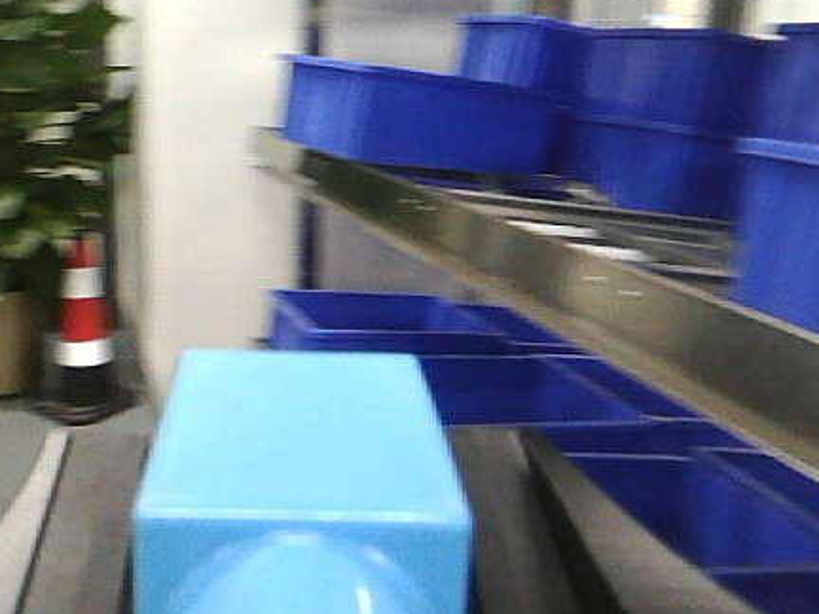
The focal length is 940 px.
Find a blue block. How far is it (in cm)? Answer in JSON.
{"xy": [302, 525], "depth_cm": 8.4}
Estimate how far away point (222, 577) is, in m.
0.081
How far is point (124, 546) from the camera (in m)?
0.090
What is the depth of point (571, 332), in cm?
98.5
